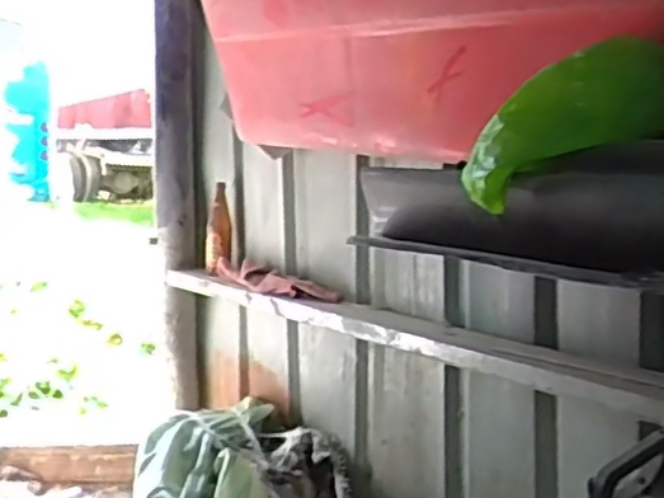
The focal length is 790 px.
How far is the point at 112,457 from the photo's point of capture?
236.0 centimetres

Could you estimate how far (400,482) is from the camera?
65.97 inches

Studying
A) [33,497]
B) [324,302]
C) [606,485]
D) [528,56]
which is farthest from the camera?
[33,497]

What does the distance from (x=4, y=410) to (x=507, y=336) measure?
1.87m

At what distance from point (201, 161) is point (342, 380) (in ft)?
2.42

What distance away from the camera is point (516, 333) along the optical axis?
1425 mm

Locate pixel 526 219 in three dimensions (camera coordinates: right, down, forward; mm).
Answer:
(234, -36, 945)

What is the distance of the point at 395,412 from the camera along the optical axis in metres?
1.69

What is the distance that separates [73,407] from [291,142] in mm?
1532

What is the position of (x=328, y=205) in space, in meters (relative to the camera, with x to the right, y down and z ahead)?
(-0.009, -0.100, 1.798)

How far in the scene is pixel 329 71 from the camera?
62.31 inches

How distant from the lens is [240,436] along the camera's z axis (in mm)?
1836

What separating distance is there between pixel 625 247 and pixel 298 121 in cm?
97.4

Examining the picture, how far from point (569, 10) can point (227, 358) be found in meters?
1.38

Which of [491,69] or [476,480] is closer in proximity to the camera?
[491,69]

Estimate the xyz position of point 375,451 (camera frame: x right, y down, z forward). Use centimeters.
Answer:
(9.5, 44.5, 173.3)

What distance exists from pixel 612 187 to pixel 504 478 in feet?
2.60

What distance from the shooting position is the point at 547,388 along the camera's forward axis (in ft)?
4.25

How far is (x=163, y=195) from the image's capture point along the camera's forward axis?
225.0cm

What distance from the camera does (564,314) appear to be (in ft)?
4.48

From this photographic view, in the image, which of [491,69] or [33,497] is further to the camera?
[33,497]

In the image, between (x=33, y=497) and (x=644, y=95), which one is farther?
(x=33, y=497)

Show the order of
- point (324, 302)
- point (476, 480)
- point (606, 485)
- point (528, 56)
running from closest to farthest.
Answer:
point (606, 485) < point (528, 56) < point (476, 480) < point (324, 302)
